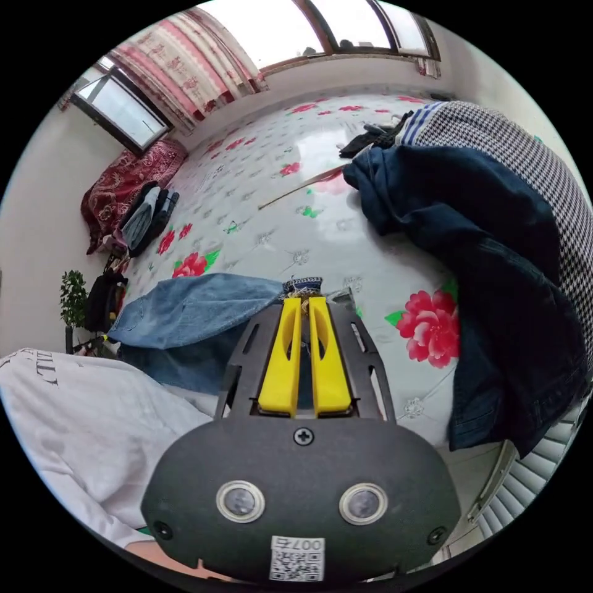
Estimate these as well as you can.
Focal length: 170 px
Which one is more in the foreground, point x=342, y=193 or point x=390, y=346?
point x=390, y=346
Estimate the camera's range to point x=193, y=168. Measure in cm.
98.0
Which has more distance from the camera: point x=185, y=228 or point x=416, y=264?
point x=185, y=228
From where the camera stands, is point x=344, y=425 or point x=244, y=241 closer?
point x=344, y=425
